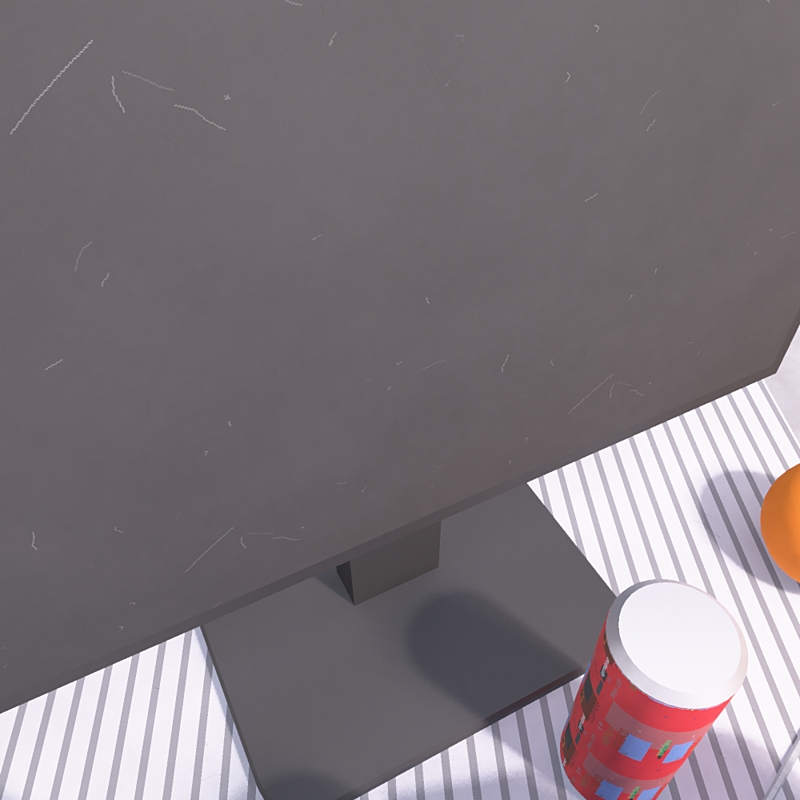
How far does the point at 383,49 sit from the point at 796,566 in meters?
0.365

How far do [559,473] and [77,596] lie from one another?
0.318m

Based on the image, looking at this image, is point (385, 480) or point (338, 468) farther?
point (385, 480)

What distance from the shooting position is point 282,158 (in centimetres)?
22.1

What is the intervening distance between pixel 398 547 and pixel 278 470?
0.418 feet

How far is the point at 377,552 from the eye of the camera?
0.410 meters

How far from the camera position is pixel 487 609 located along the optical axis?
43.6cm

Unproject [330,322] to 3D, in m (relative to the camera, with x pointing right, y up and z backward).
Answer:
(-0.025, 0.027, -0.271)

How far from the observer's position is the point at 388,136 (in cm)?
23.2

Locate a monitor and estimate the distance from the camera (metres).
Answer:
(363, 335), 0.283 metres

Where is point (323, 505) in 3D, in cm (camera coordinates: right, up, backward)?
(-3.4, -4.7, -34.2)

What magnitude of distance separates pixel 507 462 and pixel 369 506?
7.9cm

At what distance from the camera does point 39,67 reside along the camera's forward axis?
0.177 meters

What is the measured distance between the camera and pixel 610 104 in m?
0.266

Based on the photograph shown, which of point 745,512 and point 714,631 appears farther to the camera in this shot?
point 745,512

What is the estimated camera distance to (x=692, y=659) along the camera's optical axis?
0.935 feet

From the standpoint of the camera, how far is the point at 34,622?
0.303 meters

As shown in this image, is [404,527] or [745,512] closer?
[404,527]
